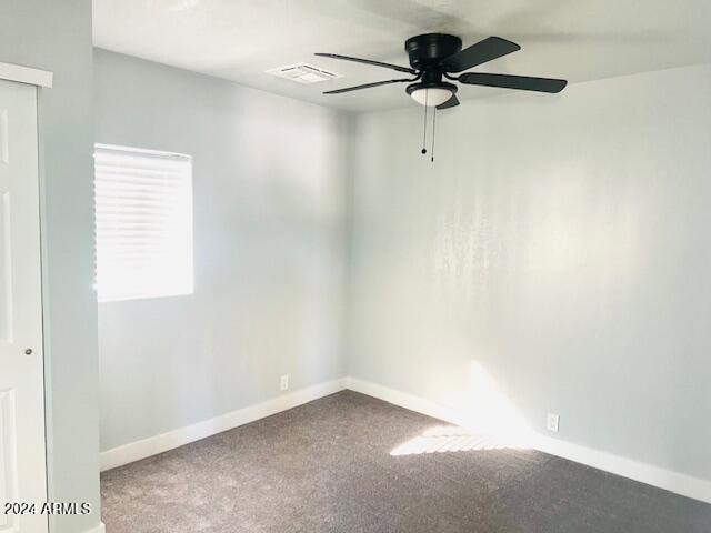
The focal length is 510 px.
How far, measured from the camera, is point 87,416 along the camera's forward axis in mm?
2359

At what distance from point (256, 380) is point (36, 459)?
1.93 meters

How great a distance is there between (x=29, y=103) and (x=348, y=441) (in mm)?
2847

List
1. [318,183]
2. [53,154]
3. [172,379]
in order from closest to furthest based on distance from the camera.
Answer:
1. [53,154]
2. [172,379]
3. [318,183]

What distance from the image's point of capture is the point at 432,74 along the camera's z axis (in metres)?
2.55

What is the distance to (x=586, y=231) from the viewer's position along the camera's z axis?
135 inches

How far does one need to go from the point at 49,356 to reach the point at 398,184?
300cm

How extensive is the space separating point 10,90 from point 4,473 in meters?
1.60

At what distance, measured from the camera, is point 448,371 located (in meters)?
4.20

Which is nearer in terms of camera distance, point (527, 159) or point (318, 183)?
point (527, 159)

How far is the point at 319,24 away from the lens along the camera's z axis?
251 centimetres

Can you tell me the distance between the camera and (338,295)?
15.5 feet

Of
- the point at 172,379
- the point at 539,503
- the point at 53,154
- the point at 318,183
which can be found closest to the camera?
the point at 53,154

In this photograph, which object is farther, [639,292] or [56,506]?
[639,292]

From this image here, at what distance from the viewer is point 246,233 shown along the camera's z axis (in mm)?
3887

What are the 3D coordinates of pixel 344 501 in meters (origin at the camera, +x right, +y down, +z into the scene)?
(-0.06, 1.35, 2.94)

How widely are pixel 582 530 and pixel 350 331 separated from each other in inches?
103

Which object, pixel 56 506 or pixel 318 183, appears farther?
pixel 318 183

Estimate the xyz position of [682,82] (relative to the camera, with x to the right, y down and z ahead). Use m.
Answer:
(1.94, -1.09, 3.02)

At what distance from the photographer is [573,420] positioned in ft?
11.6

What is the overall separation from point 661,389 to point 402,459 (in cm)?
170

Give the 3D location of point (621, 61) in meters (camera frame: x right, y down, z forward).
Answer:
(1.52, -1.17, 2.93)

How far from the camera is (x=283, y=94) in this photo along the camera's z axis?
3986mm
